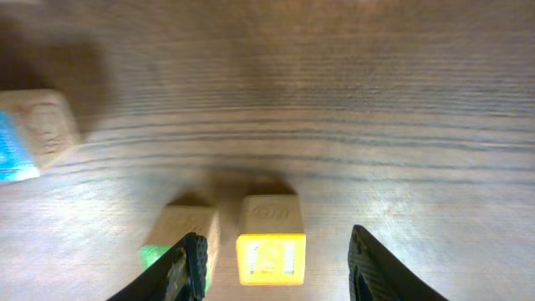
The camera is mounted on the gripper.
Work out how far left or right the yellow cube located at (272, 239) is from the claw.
That's 0.3 cm to the right.
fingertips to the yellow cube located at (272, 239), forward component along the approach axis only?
About 2.2 cm.
